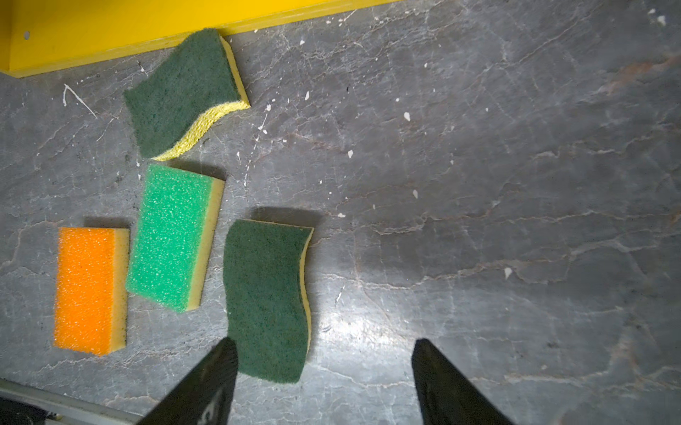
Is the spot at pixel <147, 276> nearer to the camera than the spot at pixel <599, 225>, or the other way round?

the spot at pixel <599, 225>

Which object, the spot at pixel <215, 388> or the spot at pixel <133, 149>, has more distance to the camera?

the spot at pixel <133, 149>

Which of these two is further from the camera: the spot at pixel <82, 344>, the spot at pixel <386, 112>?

the spot at pixel <82, 344>

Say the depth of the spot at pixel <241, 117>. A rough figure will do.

~221 mm

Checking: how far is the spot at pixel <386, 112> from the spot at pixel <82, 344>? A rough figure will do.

~352 mm

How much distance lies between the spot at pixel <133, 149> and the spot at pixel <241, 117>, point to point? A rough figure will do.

~130 mm

